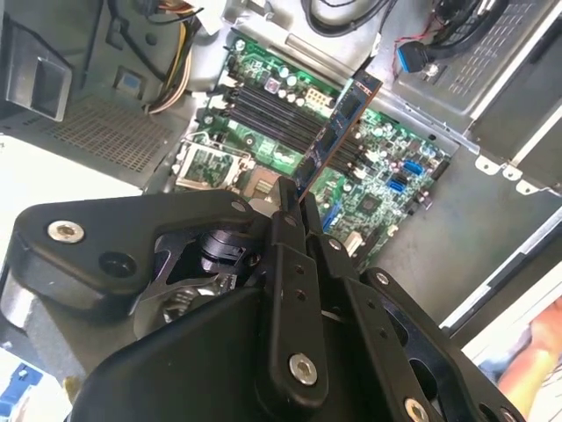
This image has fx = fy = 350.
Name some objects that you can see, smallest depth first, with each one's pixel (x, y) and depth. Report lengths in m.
- black cable: [483, 25]; 0.229 m
- black cable connector: [412, 55]; 0.273 m
- black cable: [123, 24]; 0.293 m
- black cable: [317, 25]; 0.300 m
- green computer motherboard: [264, 112]; 0.320 m

